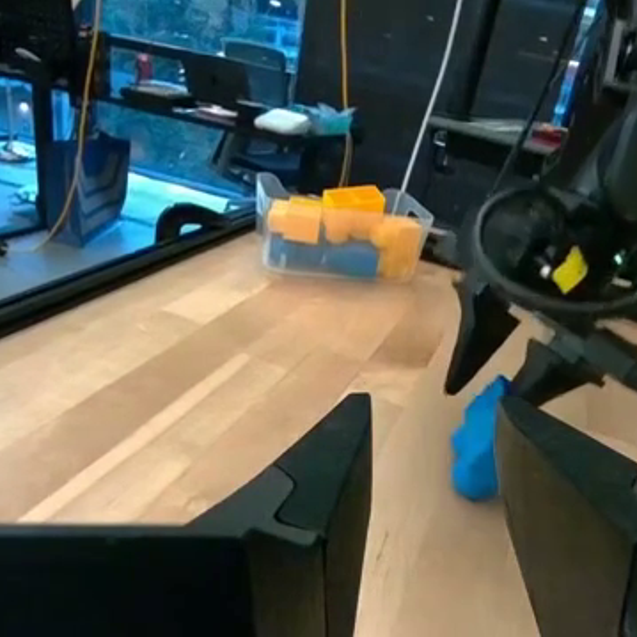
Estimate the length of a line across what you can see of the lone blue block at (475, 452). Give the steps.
Real size ≈ 7.3 cm
Endpoints: (469, 499), (485, 386)
Apparent size = √((485 - 469)² + (499 - 386)²) = 114 px
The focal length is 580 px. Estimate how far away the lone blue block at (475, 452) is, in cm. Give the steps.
Depth = focal length × real size / apparent size = 580 × 7.3 / 114 = 37.1 cm
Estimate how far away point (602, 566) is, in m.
0.065
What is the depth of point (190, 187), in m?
3.493
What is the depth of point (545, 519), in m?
0.080
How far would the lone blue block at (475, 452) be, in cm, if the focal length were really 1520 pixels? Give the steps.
Depth = focal length × real size / apparent size = 1520 × 7.3 / 114 = 97.3 cm
